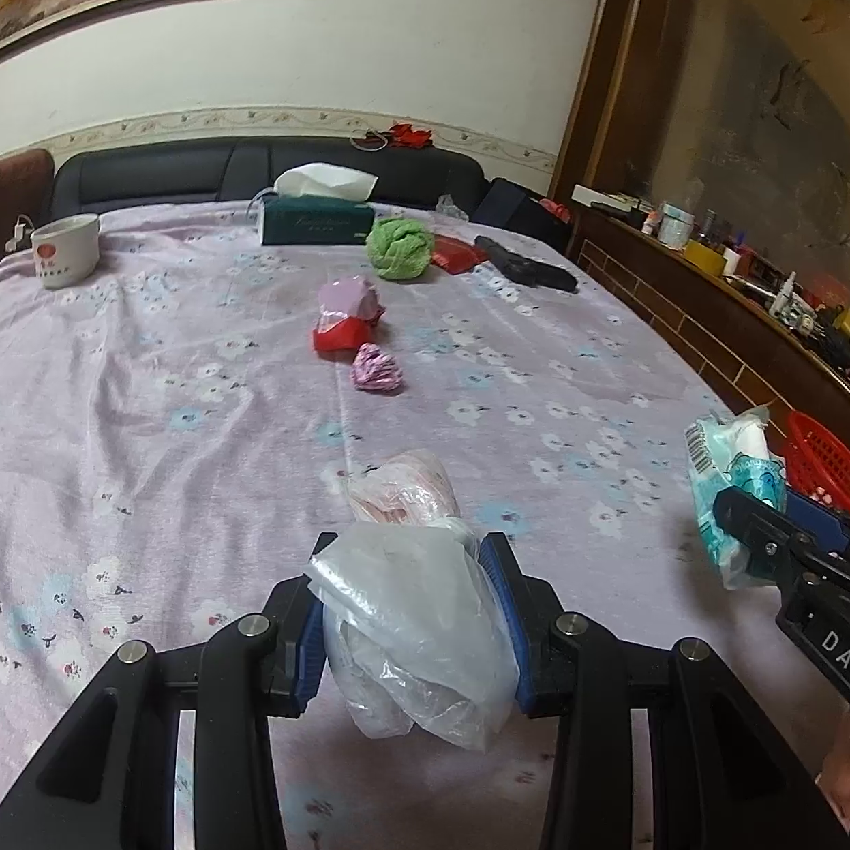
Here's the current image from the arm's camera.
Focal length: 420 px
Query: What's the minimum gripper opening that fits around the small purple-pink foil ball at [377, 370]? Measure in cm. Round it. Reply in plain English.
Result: The width of the small purple-pink foil ball at [377, 370] is 3 centimeters.
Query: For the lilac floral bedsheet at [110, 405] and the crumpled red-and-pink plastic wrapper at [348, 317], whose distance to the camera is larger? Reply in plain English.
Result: Between the crumpled red-and-pink plastic wrapper at [348, 317] and the lilac floral bedsheet at [110, 405], the one that lies farther from the camera is the crumpled red-and-pink plastic wrapper.
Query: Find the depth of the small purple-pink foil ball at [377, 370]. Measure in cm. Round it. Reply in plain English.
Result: Looking through the camera, the small purple-pink foil ball at [377, 370] is about 26 centimeters away.
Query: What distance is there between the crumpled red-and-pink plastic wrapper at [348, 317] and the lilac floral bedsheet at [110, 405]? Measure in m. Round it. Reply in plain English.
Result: A string stretched from the crumpled red-and-pink plastic wrapper at [348, 317] to the lilac floral bedsheet at [110, 405] would measure 0.17 meters.
